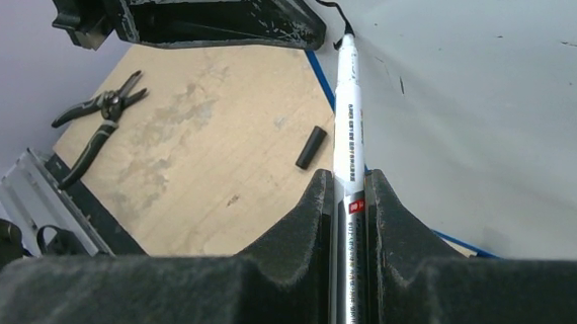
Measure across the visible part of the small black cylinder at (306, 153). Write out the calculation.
Physical span ≈ 4.0 cm
Opposite edges: (299, 167), (321, 128)
Span in pixels = √((321 − 299)² + (167 − 128)²) = 45 px
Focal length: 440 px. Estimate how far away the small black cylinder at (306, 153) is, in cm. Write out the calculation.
Depth = focal length × physical span / span in pixels = 440 × 4.0 / 45 = 39.1 cm
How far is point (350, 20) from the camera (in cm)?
17.9
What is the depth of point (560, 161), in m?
0.178
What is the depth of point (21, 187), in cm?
58.5
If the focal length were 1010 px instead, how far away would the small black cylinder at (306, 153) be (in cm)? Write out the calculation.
Depth = focal length × physical span / span in pixels = 1010 × 4.0 / 45 = 89.8 cm
